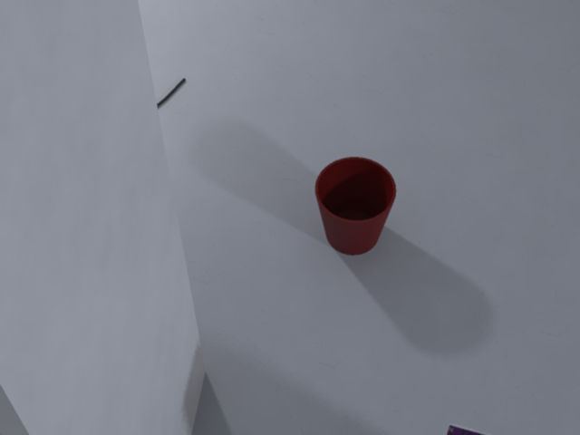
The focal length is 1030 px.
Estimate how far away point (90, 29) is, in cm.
57.7
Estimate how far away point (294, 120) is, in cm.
132.2
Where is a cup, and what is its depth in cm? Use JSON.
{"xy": [354, 200], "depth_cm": 122.5}
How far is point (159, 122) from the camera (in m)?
0.768
